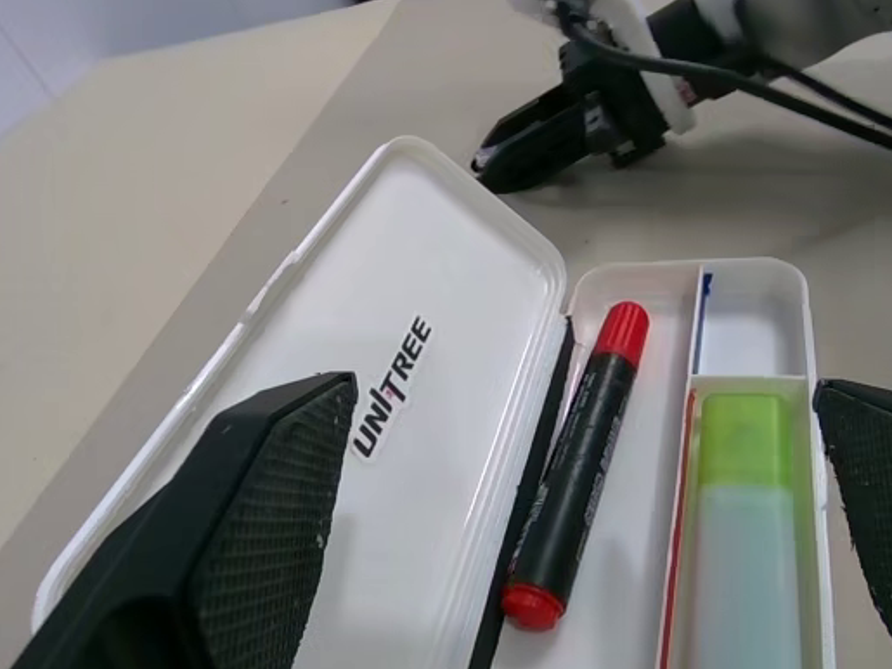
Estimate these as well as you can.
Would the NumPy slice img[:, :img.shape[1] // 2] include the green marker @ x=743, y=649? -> no
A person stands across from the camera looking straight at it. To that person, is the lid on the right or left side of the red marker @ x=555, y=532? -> right
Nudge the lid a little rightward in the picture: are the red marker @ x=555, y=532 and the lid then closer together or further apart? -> closer together
